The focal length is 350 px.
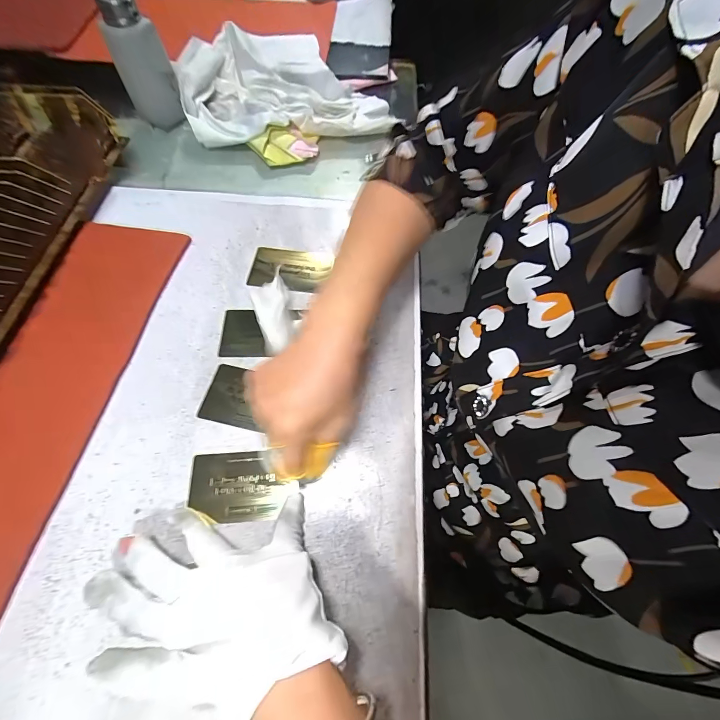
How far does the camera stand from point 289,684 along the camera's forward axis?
0.170m

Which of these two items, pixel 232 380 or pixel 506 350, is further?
pixel 232 380

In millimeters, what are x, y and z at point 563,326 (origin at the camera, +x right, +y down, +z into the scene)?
(102, -17, 176)

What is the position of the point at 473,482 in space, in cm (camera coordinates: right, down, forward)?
(10.6, 11.4, 32.5)

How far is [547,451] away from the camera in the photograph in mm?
158

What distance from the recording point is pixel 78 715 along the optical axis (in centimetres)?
21.9

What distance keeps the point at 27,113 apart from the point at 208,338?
397 mm

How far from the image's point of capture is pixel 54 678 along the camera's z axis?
0.227 metres

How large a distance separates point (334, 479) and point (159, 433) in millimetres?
154

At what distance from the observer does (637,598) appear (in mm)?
134

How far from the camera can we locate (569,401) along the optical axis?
163 millimetres

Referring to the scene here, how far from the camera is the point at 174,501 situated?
27.4 centimetres

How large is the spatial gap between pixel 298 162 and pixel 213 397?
32.7 centimetres

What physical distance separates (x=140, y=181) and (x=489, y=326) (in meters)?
0.474

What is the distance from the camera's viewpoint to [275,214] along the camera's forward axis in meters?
0.416

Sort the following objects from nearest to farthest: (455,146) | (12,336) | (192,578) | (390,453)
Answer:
(192,578)
(455,146)
(390,453)
(12,336)

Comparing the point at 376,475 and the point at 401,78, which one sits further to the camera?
the point at 401,78

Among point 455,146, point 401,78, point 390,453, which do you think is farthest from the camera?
point 401,78

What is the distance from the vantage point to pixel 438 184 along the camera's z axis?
0.273 meters

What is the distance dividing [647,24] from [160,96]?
53.7 cm

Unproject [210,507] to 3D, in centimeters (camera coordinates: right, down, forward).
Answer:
(-11.6, 11.5, 27.4)

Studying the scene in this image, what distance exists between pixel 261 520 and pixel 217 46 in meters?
0.607
